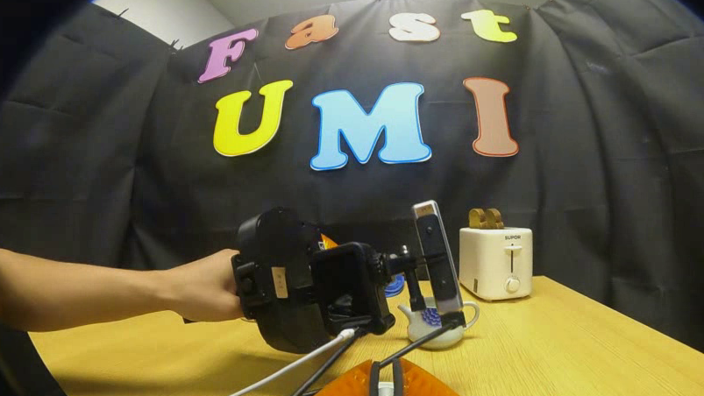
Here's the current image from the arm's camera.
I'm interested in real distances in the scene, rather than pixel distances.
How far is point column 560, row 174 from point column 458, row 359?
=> roughly 24.9 inches
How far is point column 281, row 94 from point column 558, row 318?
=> roughly 39.4 inches
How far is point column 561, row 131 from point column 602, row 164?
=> roughly 6.4 inches
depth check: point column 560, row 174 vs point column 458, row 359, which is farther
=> point column 560, row 174
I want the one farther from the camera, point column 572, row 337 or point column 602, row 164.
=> point column 602, row 164
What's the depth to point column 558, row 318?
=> roughly 12.3 inches
